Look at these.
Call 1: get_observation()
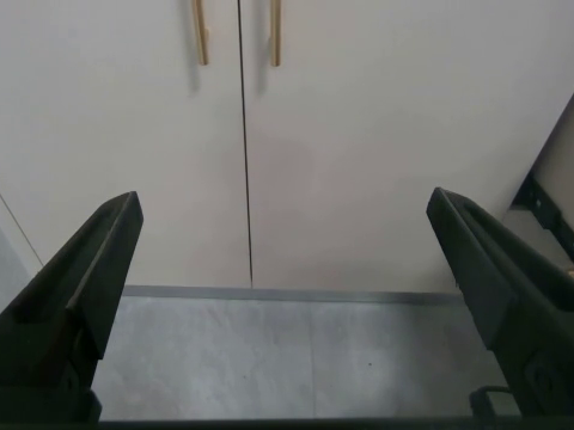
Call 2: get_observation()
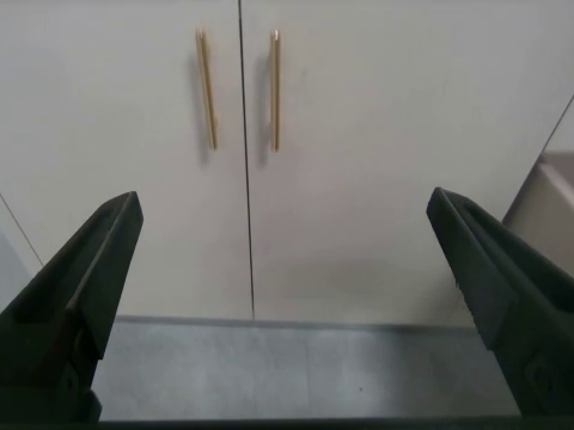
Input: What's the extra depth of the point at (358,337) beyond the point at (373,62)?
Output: 457mm
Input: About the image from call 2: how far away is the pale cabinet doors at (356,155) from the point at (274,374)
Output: 538mm
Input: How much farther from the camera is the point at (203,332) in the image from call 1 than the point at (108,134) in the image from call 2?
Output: 275mm
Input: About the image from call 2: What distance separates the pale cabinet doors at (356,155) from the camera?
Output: 554mm
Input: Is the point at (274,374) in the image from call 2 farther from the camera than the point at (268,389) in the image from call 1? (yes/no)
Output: Yes
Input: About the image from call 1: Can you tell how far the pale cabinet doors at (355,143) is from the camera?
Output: 543mm
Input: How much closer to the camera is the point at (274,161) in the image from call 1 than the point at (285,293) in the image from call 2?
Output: 208mm
